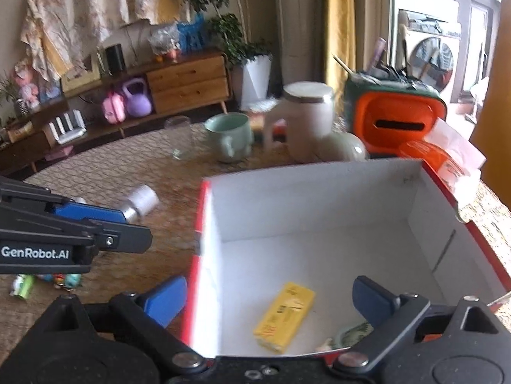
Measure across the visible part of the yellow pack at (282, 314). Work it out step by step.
True size ≈ 3.6 cm
Endpoints: (269, 306), (300, 326)
Size in the image = √((300 - 269)² + (326 - 306)²) = 37 px
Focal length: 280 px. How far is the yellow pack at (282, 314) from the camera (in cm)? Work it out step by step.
Depth = focal length · true size / size in the image = 280 · 3.6 / 37 = 27.2 cm
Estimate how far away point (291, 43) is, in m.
1.599
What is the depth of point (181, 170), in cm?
53.1
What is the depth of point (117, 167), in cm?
57.0
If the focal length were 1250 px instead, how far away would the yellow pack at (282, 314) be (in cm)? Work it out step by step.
Depth = focal length · true size / size in the image = 1250 · 3.6 / 37 = 121.6 cm
